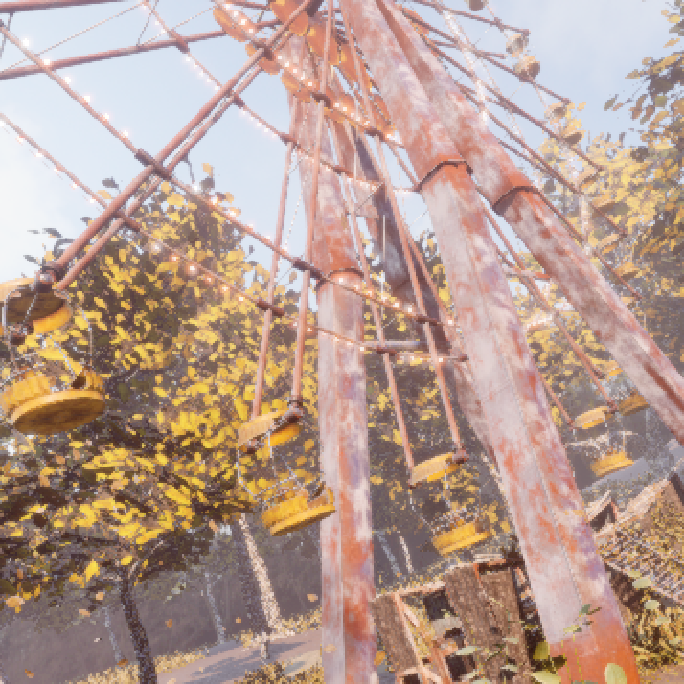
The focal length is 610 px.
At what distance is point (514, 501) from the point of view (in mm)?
13366

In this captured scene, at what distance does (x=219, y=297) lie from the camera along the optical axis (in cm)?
5458

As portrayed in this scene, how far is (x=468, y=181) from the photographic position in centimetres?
1940

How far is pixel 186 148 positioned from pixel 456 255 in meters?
8.61

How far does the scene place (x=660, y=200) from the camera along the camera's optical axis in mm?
71549

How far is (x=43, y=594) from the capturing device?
64.0 m

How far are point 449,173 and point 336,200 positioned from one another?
663 centimetres

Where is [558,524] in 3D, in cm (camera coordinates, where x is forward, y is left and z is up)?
(1226, -461, -387)

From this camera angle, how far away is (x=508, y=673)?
12.8m

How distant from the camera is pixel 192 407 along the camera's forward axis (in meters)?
43.3

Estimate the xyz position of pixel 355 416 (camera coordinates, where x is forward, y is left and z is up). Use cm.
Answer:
(2057, -51, -259)

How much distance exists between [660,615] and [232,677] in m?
28.6

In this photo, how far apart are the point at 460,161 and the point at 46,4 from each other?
1131cm

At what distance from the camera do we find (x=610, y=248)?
37883 mm

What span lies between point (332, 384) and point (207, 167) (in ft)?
117

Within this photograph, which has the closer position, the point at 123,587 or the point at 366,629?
the point at 366,629

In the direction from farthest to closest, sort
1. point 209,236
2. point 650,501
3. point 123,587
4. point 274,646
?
point 209,236
point 274,646
point 123,587
point 650,501

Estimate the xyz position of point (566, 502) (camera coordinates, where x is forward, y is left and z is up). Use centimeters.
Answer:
(1263, -490, -351)

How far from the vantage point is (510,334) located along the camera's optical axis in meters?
15.5

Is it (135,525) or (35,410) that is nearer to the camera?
(35,410)

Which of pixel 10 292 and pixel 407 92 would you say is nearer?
pixel 10 292

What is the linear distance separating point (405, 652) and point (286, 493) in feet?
19.1

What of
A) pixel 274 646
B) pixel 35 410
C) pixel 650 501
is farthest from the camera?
pixel 274 646
